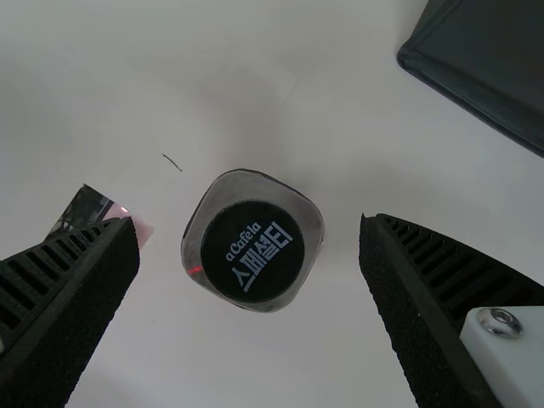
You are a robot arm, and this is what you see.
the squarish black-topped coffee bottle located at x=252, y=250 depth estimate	124 millimeters.
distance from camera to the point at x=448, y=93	293 millimeters.
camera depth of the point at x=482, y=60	248 millimeters.
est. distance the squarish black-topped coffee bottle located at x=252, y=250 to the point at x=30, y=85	278 millimeters.
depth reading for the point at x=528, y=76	235 millimeters.
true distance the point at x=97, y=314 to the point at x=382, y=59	301 millimeters.
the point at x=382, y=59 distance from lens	298 millimeters.
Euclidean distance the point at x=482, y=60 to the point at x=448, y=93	46 millimeters.
